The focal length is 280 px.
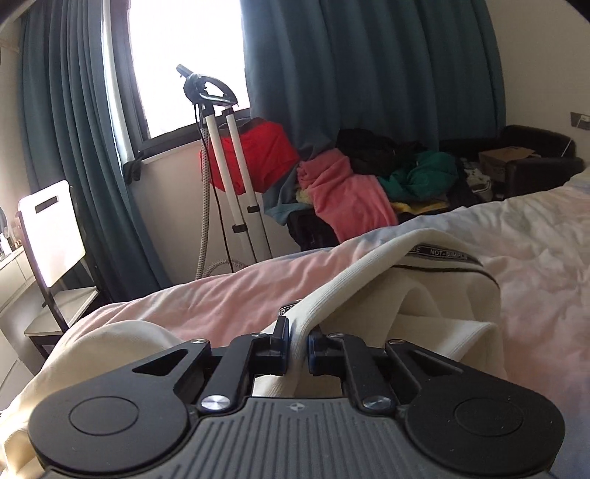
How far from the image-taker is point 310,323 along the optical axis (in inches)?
4.52

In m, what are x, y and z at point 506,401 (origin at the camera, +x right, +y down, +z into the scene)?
(0.058, 0.040, 0.050)

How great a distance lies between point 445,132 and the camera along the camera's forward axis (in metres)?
1.28

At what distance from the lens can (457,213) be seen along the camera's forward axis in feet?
1.35

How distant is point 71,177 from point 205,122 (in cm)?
103.1

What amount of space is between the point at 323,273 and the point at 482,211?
325mm

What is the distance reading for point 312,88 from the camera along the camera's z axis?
3.738 ft

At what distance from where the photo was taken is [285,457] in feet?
0.14

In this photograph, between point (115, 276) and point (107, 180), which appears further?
point (115, 276)

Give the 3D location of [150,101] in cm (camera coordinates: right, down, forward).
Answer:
(-82.6, -87.3, 122.3)

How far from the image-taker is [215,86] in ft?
2.68

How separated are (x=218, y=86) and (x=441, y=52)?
1.24m

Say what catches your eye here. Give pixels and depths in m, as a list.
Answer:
- garment steamer (222, 165): 0.817 m

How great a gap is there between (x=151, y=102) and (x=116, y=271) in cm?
98.2

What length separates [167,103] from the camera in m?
1.24

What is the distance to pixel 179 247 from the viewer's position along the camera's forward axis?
1482 millimetres

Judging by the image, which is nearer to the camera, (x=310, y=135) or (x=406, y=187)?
(x=406, y=187)
